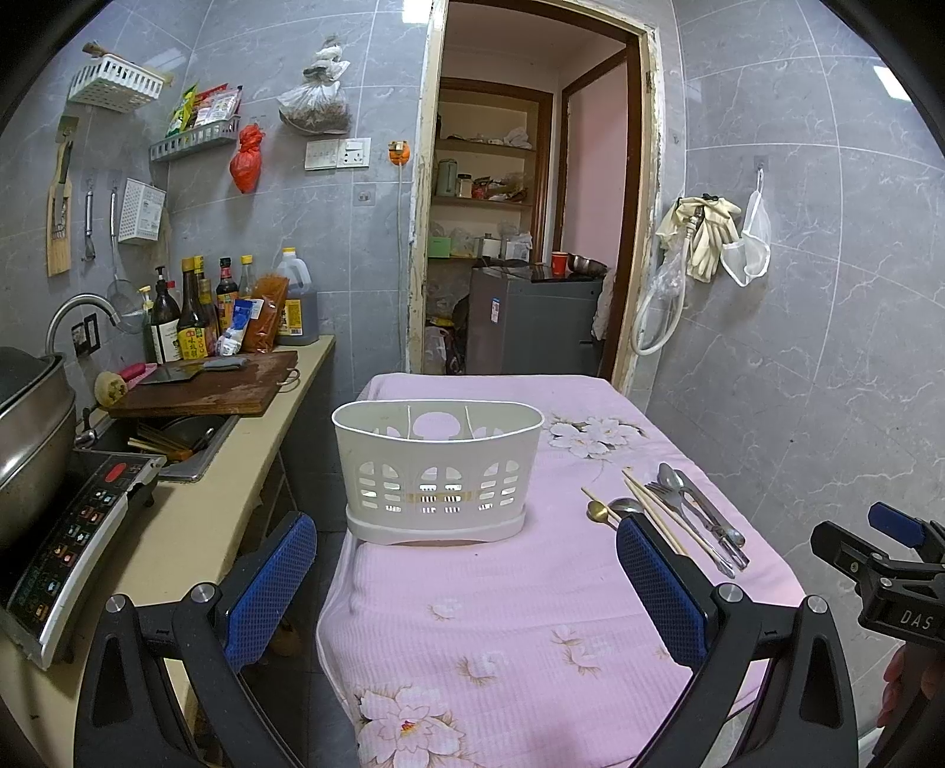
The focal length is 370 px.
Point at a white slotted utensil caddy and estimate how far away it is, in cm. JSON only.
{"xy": [460, 486], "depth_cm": 31.3}
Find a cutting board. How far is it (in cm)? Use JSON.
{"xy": [247, 390], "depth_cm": 53.5}
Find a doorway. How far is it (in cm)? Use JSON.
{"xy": [494, 206], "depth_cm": 206.5}
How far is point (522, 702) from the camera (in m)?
0.19
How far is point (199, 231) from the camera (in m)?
0.71
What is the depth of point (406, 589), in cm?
29.2
